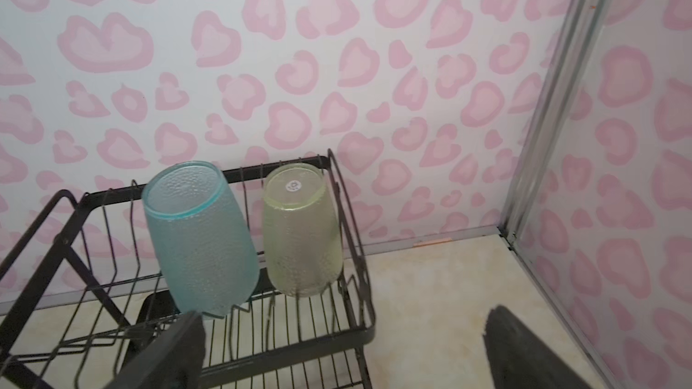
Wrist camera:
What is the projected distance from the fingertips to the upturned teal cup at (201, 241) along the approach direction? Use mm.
115 millimeters
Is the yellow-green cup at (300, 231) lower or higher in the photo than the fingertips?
higher
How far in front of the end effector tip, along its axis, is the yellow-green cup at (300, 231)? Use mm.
137 millimeters
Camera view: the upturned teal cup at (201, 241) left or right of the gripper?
left
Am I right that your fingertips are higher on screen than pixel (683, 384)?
yes
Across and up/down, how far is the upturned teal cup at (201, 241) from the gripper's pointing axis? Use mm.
102 millimeters left; 72 millimeters down
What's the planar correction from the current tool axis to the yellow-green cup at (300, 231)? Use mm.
32 millimeters left; 81 millimeters down
